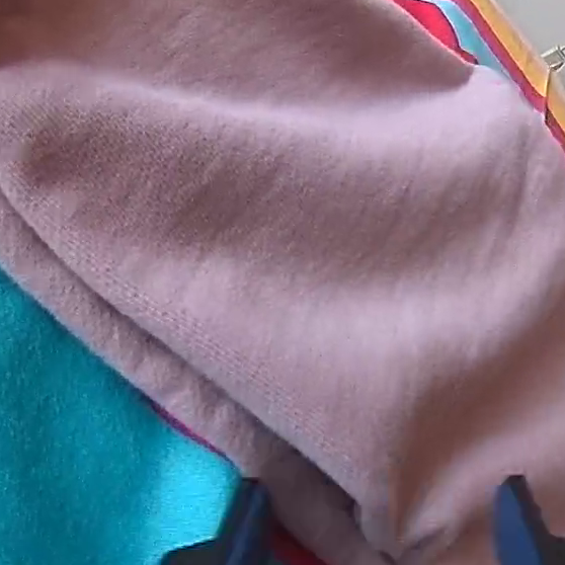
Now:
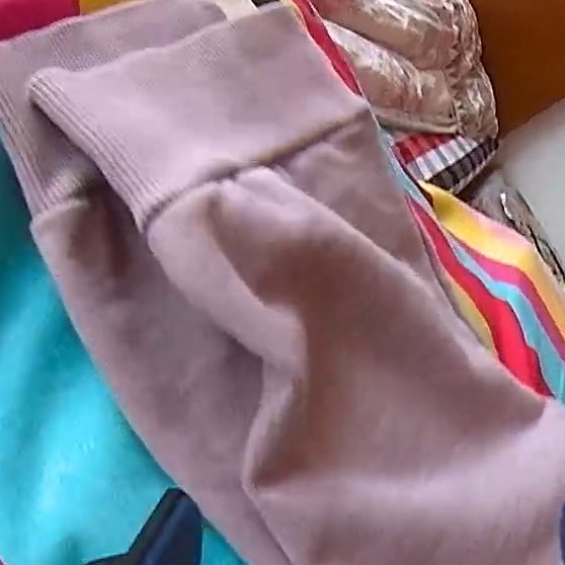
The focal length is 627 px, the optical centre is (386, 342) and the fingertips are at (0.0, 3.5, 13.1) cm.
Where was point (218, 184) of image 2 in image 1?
out of view
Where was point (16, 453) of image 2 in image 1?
out of view
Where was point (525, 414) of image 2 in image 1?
[440, 70]
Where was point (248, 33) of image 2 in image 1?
out of view
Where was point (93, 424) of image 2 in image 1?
out of view
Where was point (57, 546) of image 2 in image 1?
out of view
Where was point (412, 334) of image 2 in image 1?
out of view
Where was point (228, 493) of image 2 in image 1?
out of view
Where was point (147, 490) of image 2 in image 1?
out of view
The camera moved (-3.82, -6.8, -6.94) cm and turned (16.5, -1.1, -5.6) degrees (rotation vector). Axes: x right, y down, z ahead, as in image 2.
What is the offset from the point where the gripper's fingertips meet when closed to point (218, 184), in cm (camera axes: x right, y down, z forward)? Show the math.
In image 1: out of view, so can't triangulate
Depth by eye ≈ 16.2 cm
Right of the camera ≈ -4.6 cm
Down from the camera ≈ -4.3 cm
From the fingertips = (right, down, depth) - fingertips = (-4.6, -4.3, 16.2) - (0.0, 3.5, 13.1) = (-4.6, -7.8, 3.1) cm
Is that point where the fingertips would close? no
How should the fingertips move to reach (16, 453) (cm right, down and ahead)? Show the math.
In image 1: out of view, so can't triangulate
Depth by eye ≈ 13.9 cm
Right of the camera ≈ -9.5 cm
Down from the camera ≈ 2.9 cm
From the fingertips = (right, down, depth) - fingertips = (-9.5, 2.9, 13.9) - (0.0, 3.5, 13.1) = (-9.5, -0.6, 0.8) cm
Is that point where the fingertips would close? no
